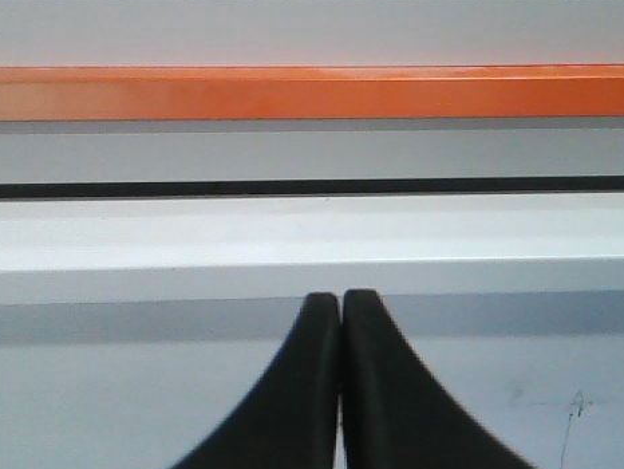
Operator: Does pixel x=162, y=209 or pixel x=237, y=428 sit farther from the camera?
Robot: pixel x=162, y=209
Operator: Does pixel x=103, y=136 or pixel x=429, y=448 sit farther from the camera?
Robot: pixel x=103, y=136
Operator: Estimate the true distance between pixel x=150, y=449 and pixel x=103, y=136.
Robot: 17.1 centimeters
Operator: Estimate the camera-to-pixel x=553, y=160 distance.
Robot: 35.4 centimeters
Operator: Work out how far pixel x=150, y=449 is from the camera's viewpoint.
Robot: 37.5 centimeters
